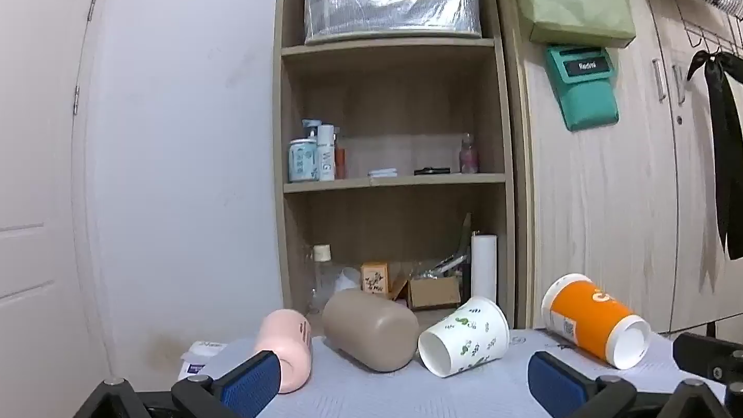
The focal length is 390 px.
### What's the distance to the pink cup @ x=284, y=331 from the camera position (inches)? Number only.
14.5

### Which has the larger distance to the camera, the orange paper cup @ x=578, y=310 or the wardrobe @ x=616, y=204?
wardrobe

### Could you tell me whether the brown tumbler @ x=368, y=326 would fit into a gap 4.9 inches wide? (Y/N)
Y

